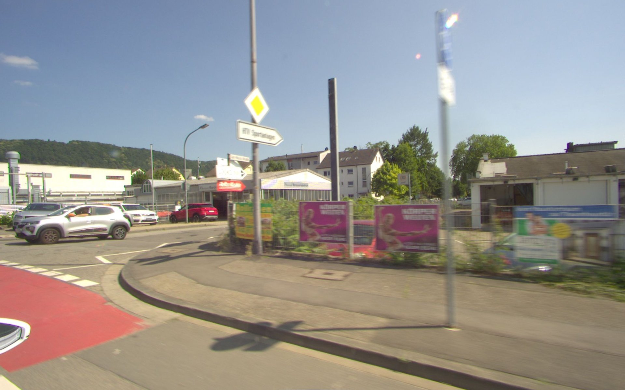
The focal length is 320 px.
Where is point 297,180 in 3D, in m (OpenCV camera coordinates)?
(-2.10, -2.65, 43.77)

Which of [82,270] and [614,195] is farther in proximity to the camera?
[614,195]

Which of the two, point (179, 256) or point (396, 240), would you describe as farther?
point (179, 256)

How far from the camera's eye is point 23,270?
675 cm

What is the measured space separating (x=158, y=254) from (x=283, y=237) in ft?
9.98

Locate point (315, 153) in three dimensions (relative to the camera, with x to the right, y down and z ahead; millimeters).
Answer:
(599, -11479, 79985)

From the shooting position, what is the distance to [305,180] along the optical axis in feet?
150

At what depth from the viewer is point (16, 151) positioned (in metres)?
44.4

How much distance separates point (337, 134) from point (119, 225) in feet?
33.4

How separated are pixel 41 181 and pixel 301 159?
56.5 meters

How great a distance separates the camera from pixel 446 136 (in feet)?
11.0

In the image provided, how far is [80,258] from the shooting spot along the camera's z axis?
8.07 meters

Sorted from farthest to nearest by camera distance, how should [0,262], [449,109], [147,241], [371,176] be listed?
[371,176]
[147,241]
[0,262]
[449,109]

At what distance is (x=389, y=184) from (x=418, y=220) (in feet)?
191

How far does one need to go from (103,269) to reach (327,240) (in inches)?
190

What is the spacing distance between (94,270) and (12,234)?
1094 centimetres

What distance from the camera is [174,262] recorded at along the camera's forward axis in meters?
6.84

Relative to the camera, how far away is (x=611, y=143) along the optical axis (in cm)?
4762

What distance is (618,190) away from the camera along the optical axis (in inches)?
740

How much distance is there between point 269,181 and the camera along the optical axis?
38465 mm

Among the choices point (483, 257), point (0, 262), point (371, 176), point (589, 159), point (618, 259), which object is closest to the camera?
point (618, 259)

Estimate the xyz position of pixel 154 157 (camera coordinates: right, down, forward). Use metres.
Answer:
(-12.53, -3.33, 25.22)

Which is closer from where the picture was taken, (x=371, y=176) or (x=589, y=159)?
(x=589, y=159)
